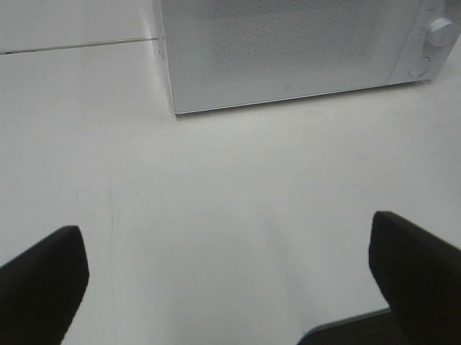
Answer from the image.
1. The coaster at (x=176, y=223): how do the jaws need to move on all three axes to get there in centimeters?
I can't find the coaster in this picture.
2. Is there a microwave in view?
yep
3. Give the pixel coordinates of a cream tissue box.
This photo doesn't show any cream tissue box.
